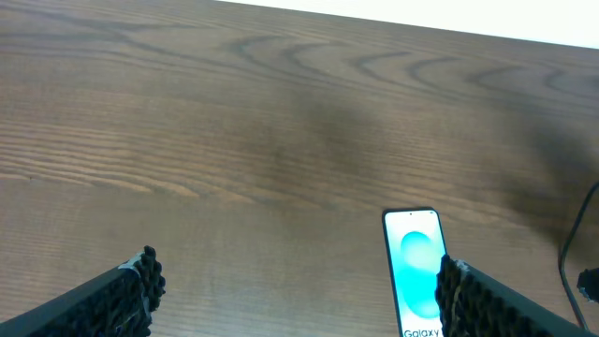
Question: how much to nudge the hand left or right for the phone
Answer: 14.5 centimetres right

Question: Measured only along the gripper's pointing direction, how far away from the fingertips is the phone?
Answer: 23.7 centimetres

